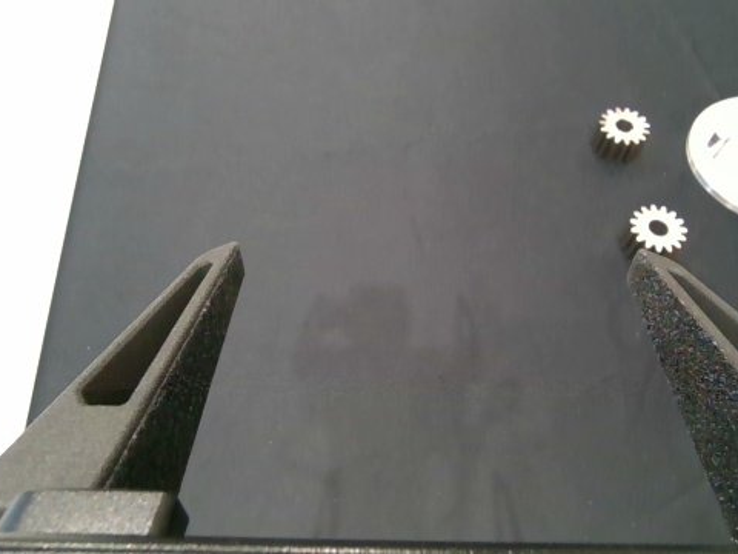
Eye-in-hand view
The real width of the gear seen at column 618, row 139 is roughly 4 cm.
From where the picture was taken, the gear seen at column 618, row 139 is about 42 cm away.
